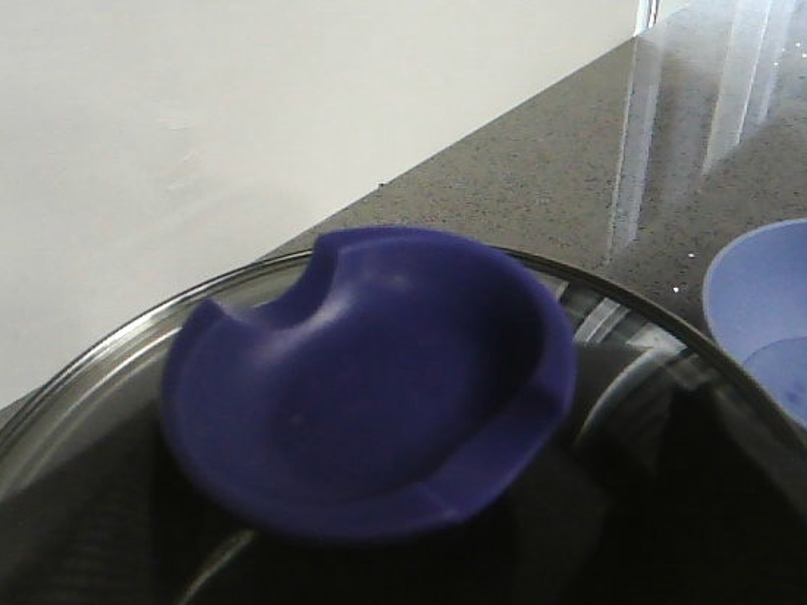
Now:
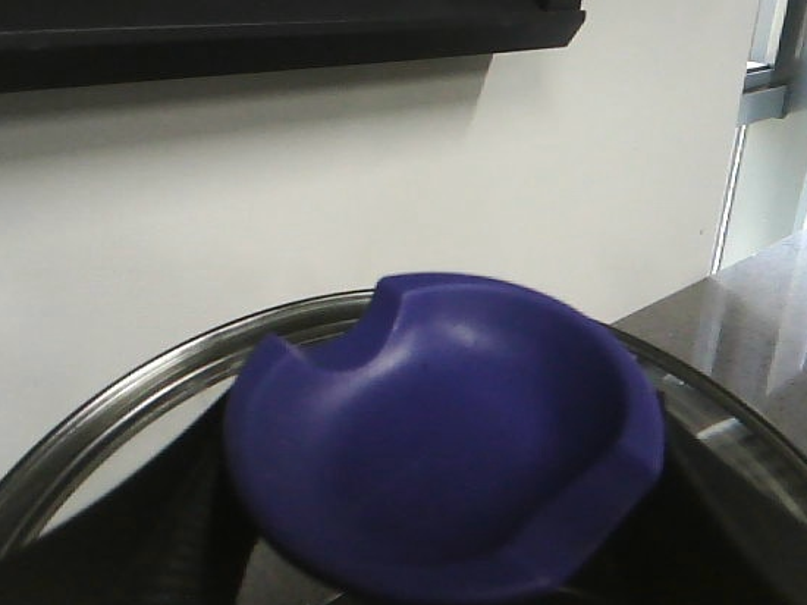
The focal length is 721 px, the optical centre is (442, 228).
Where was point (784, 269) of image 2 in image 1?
[723, 17]
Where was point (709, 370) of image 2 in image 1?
[641, 140]
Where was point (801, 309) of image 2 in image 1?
[743, 57]
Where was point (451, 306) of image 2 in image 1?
moved
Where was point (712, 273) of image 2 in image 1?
[641, 30]
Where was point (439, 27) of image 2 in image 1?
out of view
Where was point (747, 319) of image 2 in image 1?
[683, 76]
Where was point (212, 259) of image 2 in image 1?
out of view
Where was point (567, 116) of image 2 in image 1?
out of view
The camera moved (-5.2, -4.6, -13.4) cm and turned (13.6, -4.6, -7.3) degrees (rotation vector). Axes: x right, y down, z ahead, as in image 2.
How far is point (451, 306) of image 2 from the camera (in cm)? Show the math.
In image 1: it moved, so can't triangulate
Estimated depth ≈ 11.9 cm
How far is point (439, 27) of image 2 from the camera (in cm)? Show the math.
In image 1: out of view, so can't triangulate
Estimated depth ≈ 39.3 cm
